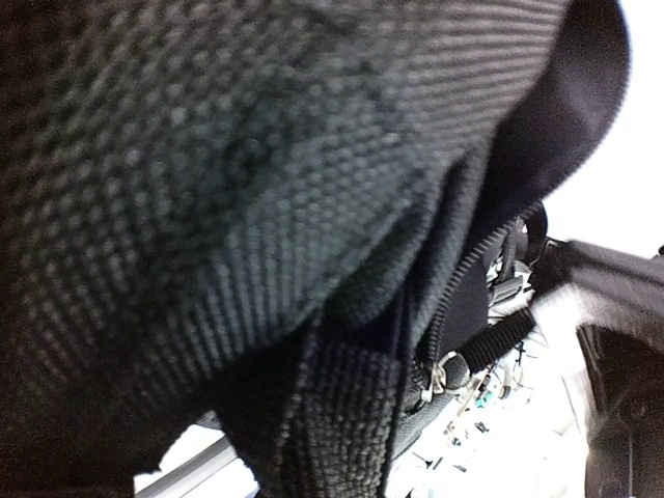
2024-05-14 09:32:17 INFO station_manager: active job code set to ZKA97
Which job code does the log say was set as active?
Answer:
ZKA97
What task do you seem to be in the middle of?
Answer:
Handling or opening a zippered bag
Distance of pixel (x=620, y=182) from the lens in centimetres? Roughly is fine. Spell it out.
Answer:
forty-nine centimetres
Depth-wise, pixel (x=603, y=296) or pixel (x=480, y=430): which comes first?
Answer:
pixel (x=603, y=296)
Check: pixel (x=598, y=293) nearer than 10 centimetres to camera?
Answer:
yes
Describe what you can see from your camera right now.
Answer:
A dark, coarsely woven fabric bag fills most of my view, very close to the camera, with a strap and an open zipper edge visible. Behind it is a very bright, overexposed background with small scattered bits that I can't make out clearly. A blurry dark shape is at the right edge.
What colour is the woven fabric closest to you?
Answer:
Black or dark grey
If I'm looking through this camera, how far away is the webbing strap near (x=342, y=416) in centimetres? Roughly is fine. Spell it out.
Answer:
six centimetres
